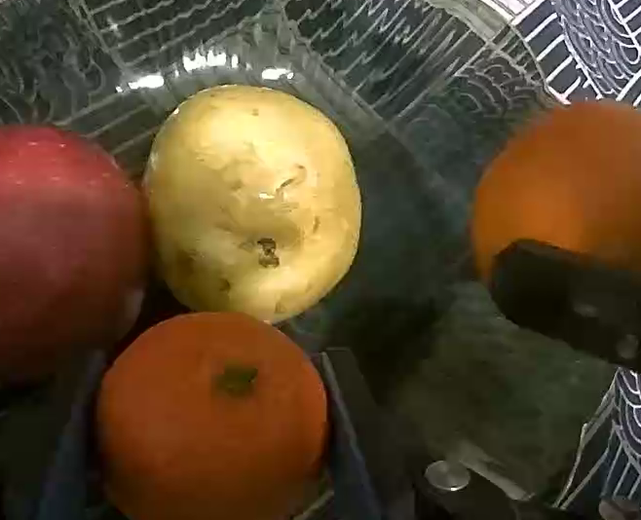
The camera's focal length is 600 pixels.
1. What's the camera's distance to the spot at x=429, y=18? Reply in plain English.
In camera coordinates, the spot at x=429, y=18 has a depth of 217 mm.
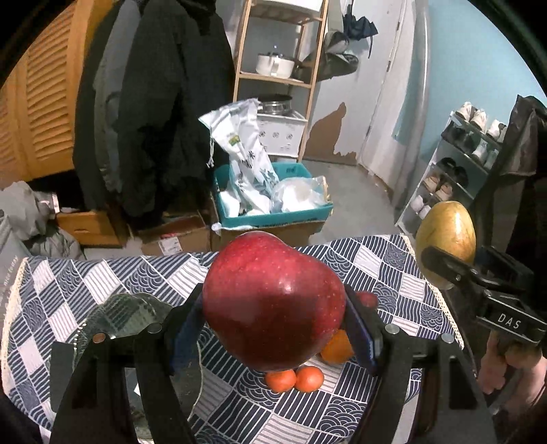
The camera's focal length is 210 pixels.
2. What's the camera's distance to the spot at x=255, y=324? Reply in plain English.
In camera coordinates, the spot at x=255, y=324 has a depth of 74 mm.
